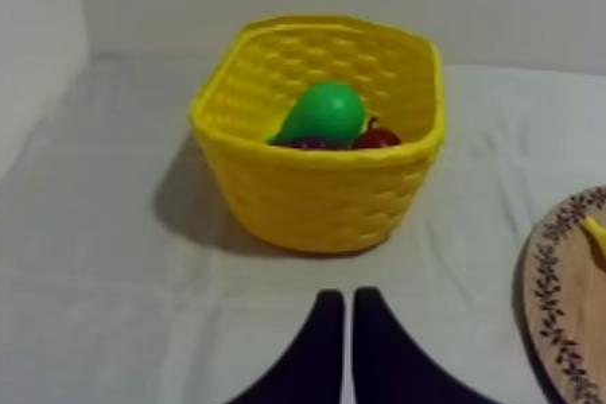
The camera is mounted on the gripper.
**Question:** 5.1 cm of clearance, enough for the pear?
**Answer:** nope

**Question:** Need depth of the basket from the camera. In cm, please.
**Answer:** Its depth is about 35.2 cm.

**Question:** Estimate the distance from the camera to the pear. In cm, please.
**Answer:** Its depth is about 45.3 cm.

